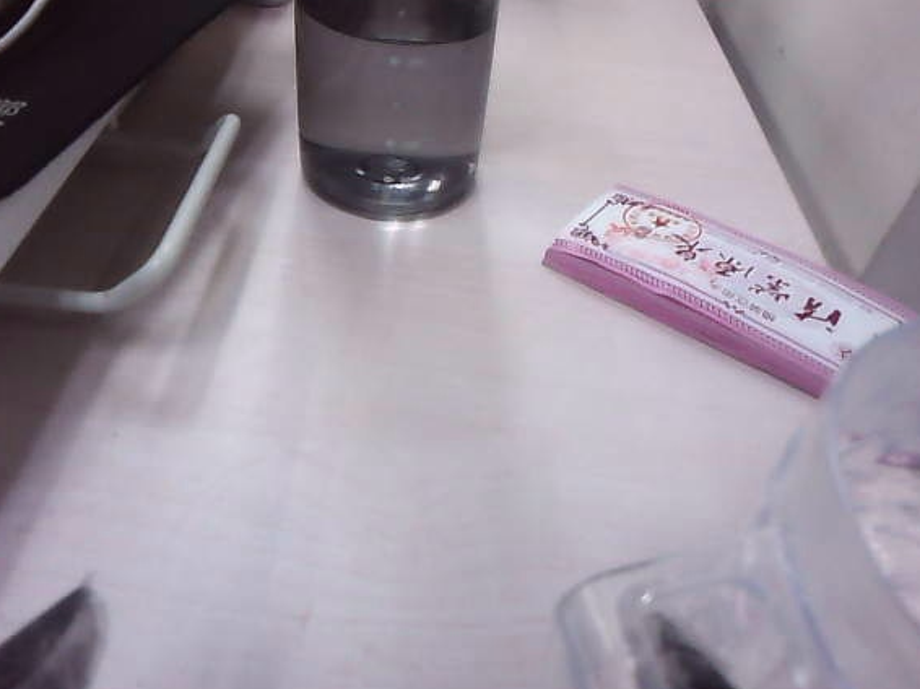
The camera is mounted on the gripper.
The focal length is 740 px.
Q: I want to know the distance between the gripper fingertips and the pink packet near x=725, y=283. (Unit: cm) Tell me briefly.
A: The gap is 19.4 cm.
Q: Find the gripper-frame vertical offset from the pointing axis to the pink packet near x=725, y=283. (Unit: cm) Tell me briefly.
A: Shift 2.9 cm down.
